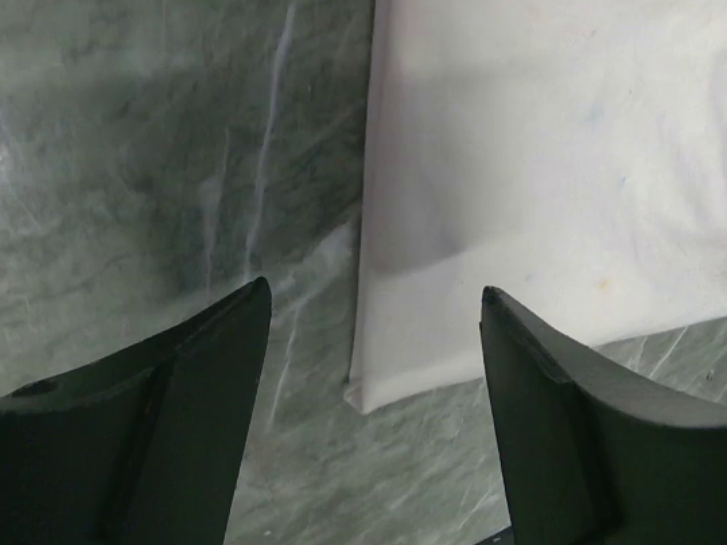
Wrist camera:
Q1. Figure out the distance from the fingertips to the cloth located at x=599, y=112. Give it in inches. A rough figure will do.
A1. 4

